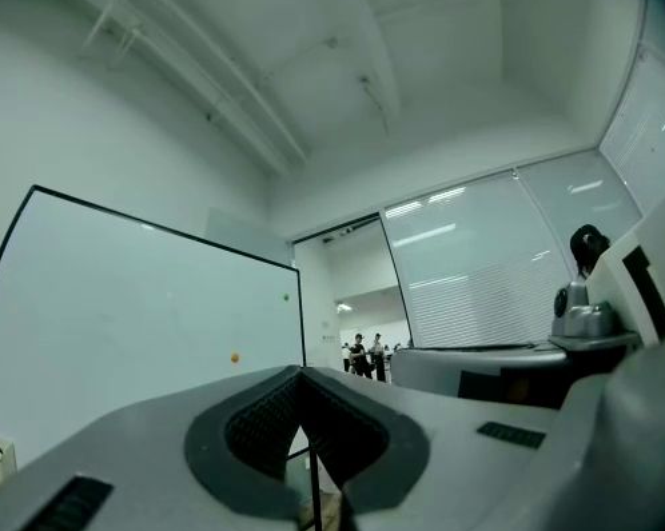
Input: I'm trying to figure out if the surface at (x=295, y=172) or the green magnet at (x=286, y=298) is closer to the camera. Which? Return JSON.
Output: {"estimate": "green magnet at (x=286, y=298)"}
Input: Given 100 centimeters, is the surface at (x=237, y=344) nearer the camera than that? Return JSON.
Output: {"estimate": true}
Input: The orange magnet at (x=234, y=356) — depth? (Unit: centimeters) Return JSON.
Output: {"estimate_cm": 62.6}
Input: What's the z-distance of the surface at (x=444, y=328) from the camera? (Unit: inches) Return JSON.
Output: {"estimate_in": 51.0}
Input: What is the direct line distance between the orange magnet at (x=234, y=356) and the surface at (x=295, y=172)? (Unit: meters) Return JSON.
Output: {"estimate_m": 2.242}
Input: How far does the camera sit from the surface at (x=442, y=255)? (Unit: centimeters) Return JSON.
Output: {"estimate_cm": 144.3}
